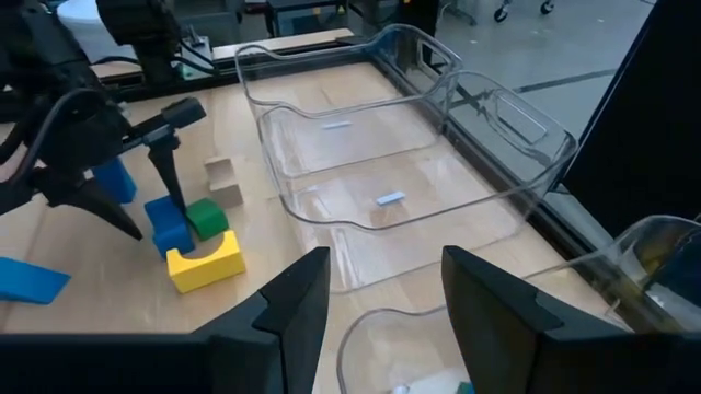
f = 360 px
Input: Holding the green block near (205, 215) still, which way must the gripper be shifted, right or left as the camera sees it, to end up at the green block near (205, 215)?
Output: Left.
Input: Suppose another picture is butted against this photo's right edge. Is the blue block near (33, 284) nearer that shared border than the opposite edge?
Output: No.
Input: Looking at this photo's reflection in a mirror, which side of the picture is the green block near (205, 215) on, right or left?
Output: Right.
